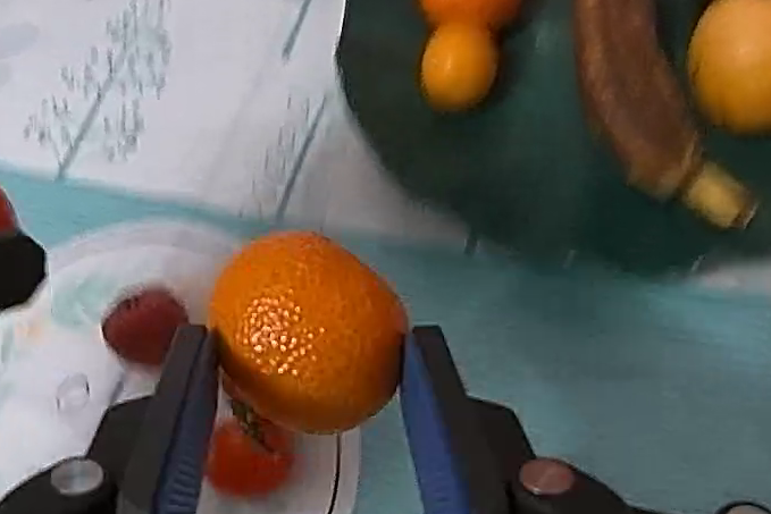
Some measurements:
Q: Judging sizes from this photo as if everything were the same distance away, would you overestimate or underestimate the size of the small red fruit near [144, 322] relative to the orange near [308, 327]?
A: Underestimate.
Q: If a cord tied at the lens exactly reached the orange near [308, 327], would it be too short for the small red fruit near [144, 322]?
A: Yes.
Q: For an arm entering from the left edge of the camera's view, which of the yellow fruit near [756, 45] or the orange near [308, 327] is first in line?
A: The orange.
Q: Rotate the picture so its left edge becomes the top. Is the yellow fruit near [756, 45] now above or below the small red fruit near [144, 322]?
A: Below.
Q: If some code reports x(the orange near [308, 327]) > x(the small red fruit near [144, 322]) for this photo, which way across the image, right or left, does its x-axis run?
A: Right.
